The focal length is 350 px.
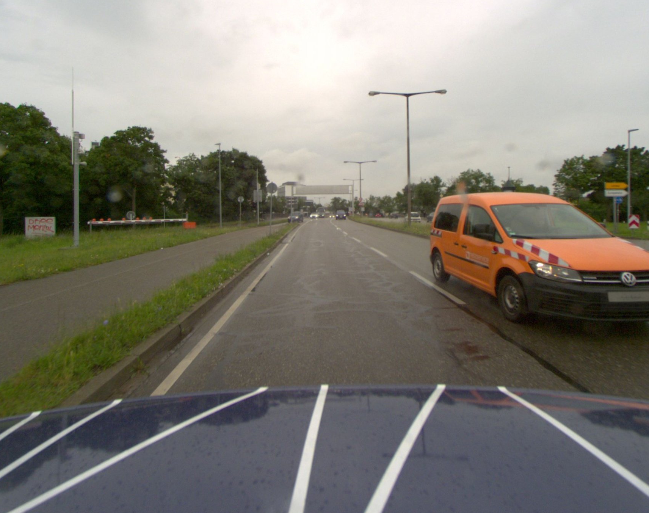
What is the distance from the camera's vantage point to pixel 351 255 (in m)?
13.2

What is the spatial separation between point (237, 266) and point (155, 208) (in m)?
40.6

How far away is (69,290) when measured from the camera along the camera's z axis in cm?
708

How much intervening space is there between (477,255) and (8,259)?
52.9ft

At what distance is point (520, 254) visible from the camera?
5.61m

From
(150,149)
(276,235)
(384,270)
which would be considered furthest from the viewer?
(150,149)

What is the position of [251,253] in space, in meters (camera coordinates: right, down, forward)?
(-2.51, -0.14, 12.02)

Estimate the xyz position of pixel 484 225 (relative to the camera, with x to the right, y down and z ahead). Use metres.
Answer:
(3.46, -0.69, 7.41)

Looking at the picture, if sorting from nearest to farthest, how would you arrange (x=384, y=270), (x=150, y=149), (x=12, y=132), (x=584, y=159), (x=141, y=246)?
(x=384, y=270), (x=141, y=246), (x=12, y=132), (x=150, y=149), (x=584, y=159)

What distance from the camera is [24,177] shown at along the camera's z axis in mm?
29178

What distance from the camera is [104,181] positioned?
33.9m

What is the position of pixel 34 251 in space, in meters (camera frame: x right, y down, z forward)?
(-12.94, -0.28, 15.54)

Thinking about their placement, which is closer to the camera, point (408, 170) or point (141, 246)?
point (141, 246)

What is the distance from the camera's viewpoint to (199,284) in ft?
21.4

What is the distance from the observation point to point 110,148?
37157 millimetres

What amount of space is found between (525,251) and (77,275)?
988 centimetres

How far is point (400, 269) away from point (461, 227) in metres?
2.29

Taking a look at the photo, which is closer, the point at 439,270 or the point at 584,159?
the point at 439,270

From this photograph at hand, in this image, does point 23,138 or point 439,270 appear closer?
point 439,270

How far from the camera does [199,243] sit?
55.9ft

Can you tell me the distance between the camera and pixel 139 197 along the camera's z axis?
147 feet

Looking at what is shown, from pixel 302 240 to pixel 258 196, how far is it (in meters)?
31.6

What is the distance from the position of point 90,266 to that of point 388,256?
9.08m
